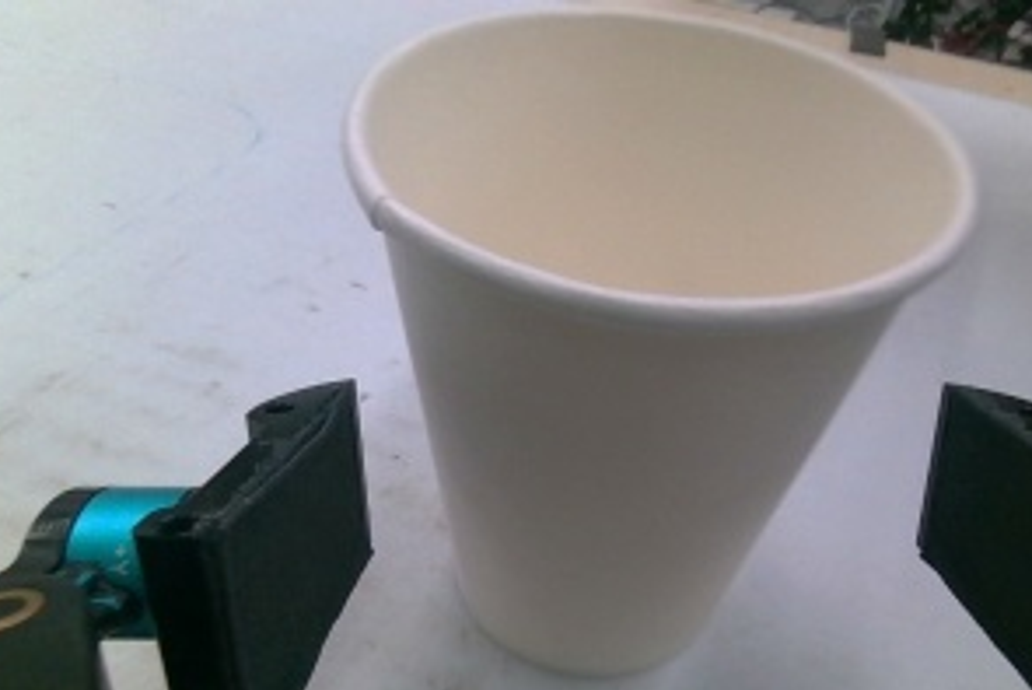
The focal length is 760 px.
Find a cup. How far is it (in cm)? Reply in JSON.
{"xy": [666, 201], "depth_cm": 12.7}
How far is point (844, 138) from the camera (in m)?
0.108
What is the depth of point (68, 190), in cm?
23.5
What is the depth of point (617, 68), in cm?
11.8
